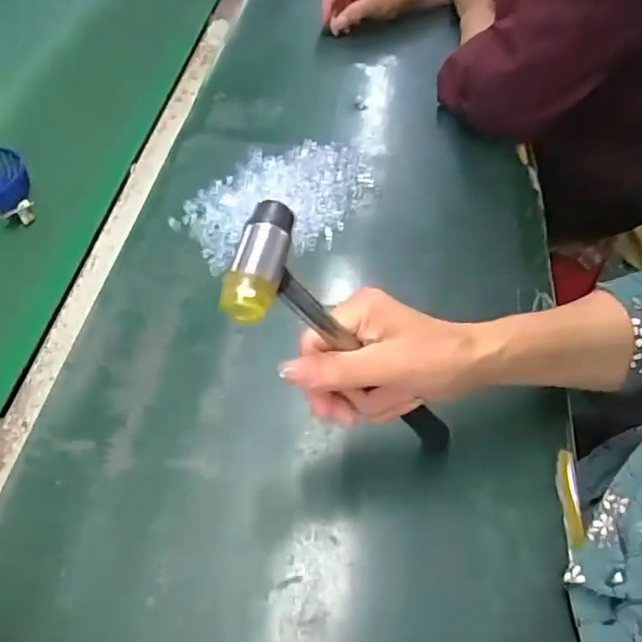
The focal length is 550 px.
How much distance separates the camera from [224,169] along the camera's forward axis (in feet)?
1.95

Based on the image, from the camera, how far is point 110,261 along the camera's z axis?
0.54m

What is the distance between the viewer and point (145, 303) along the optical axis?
47.2cm

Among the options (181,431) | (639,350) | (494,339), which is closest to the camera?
(494,339)

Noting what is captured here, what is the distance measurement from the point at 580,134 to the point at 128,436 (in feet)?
1.88

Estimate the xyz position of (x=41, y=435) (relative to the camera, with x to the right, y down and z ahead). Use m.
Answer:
(-0.208, 0.085, 0.409)

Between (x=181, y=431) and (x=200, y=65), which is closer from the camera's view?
(x=181, y=431)

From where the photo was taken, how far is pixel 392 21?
79.4cm

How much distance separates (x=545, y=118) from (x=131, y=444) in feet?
1.74

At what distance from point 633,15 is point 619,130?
0.471 feet

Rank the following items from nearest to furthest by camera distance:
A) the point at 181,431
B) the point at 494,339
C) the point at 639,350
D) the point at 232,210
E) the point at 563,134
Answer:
the point at 494,339 → the point at 639,350 → the point at 181,431 → the point at 232,210 → the point at 563,134

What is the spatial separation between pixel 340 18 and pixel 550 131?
33.7cm

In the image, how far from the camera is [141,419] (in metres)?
0.43

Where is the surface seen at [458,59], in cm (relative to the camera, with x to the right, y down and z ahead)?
(15.1, -28.8, 60.3)

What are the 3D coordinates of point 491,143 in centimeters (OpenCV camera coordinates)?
(19.3, -20.1, 62.1)

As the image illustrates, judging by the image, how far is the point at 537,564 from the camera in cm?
36.6

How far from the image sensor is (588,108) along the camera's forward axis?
594mm

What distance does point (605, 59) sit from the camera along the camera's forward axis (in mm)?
549

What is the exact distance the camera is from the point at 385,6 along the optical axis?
774 mm

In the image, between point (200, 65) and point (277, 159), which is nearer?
point (277, 159)

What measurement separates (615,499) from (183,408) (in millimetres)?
316

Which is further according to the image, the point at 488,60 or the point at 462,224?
the point at 462,224

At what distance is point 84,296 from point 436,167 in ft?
1.33
